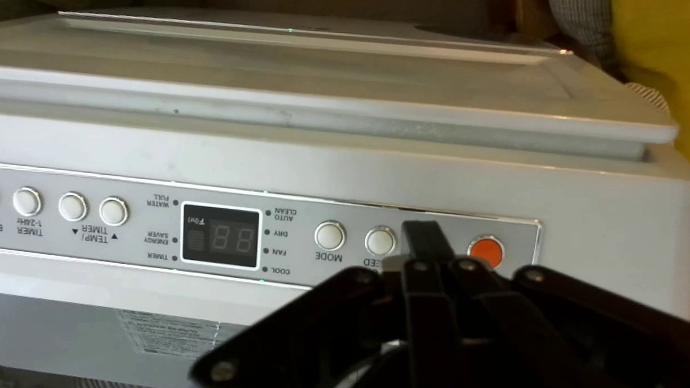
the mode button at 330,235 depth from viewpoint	20.8 cm
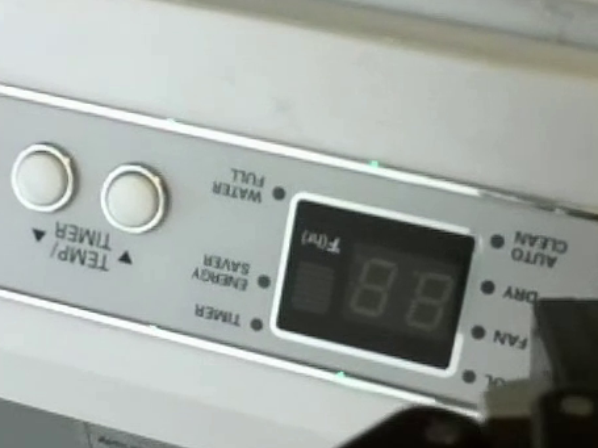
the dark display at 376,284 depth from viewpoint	20.9 cm
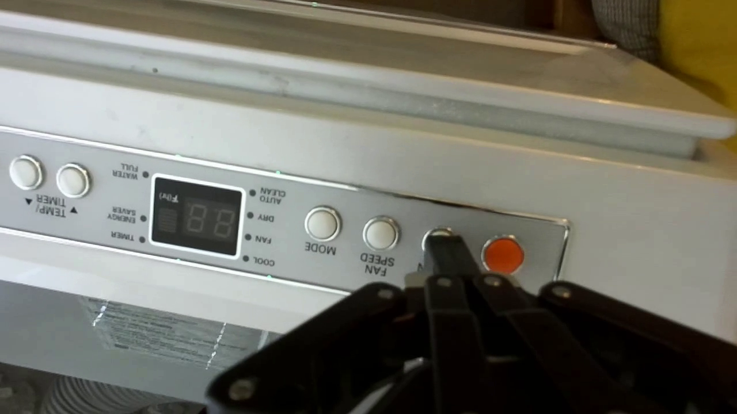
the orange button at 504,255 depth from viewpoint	17.9 cm
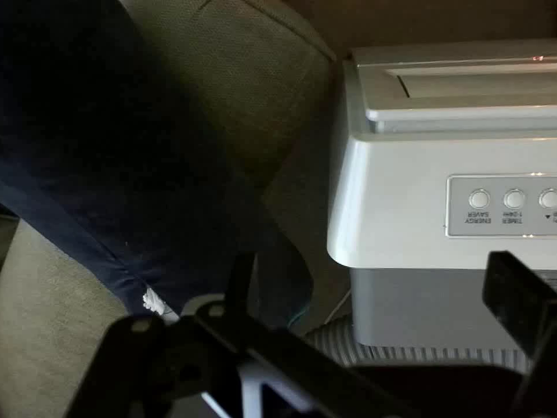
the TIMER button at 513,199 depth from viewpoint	31.8 cm
